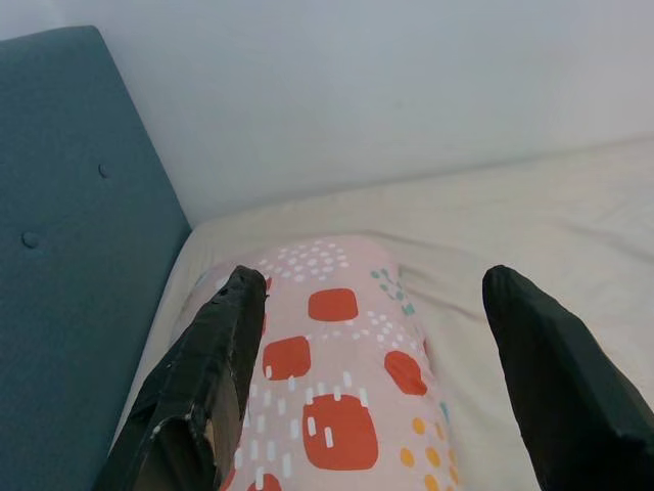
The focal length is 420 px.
i need the depth for the spot at 496,446
[cm] Answer in JSON. Answer: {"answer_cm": 47.8}
Estimate how far from the lens the spot at 400,309 is. [cm] Answer in JSON. Answer: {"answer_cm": 51.8}
Let me know the depth of the spot at 371,68. [cm] Answer in JSON. Answer: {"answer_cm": 85.9}
Please tell me whether the spot at 57,324 or the spot at 400,147 is farther from the camera. Answer in JSON. Answer: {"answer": "spot at 400,147"}
